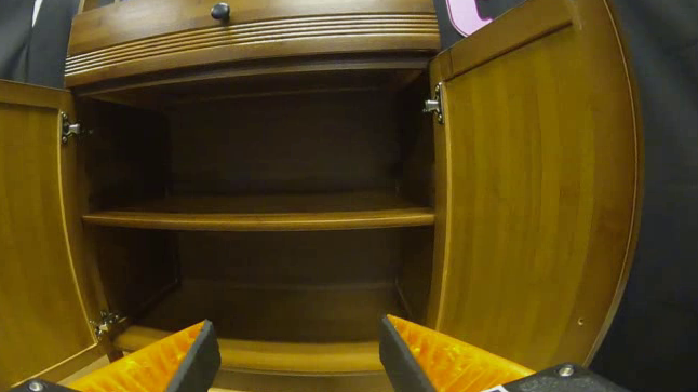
Q: I'd like the distance from the camera to point (211, 235).
[A] 256 millimetres
[B] 463 millimetres
[C] 838 millimetres
[D] 1516 millimetres
A: C
Q: Guess how far point (143, 178) is from the lens.
[A] 644 millimetres
[B] 2776 millimetres
[C] 1337 millimetres
[D] 310 millimetres
A: A
Q: Need the farther of point (416, 119) and point (120, 384) from the camera.
[A] point (120, 384)
[B] point (416, 119)
A: B
Q: how far away is point (526, 53) from the camera in this shot
[A] 226 millimetres
[B] 110 millimetres
A: A
